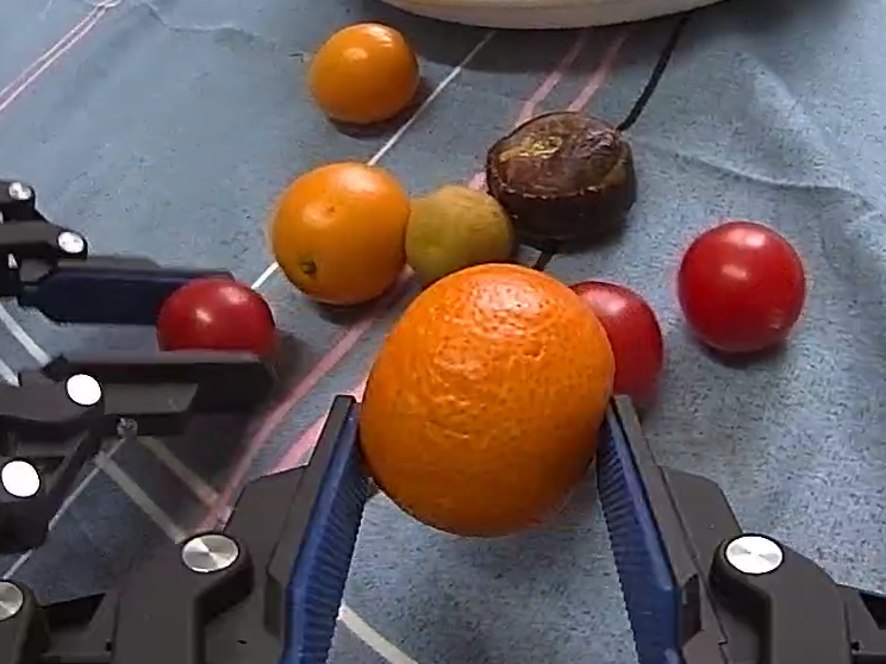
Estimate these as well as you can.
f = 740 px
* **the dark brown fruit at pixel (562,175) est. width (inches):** 1.5
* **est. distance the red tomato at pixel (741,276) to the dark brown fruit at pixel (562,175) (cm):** 5.6
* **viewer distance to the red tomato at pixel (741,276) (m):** 0.152
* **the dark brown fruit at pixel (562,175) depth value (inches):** 7.4
